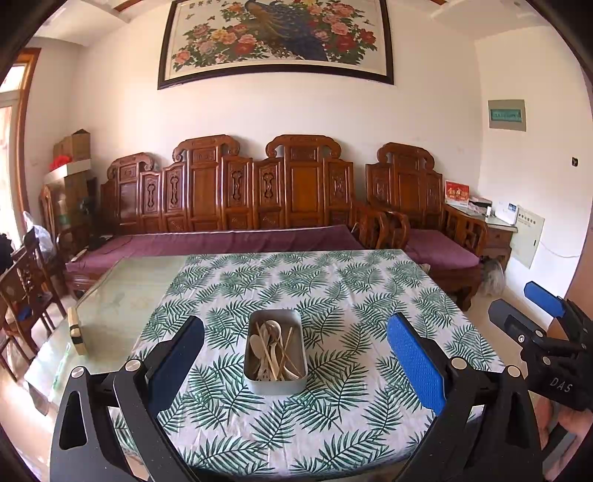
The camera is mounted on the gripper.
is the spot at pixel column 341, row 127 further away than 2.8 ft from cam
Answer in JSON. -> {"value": true}
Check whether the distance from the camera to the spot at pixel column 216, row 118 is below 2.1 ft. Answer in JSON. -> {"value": false}
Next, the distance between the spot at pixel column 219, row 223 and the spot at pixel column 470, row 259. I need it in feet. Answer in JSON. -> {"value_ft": 5.5}
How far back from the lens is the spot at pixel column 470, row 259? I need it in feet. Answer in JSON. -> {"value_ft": 3.6}
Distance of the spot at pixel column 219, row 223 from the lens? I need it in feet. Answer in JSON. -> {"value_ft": 5.0}
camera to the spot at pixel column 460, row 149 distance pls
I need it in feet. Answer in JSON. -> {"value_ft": 4.8}
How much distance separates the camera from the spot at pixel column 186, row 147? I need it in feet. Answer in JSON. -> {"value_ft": 4.5}
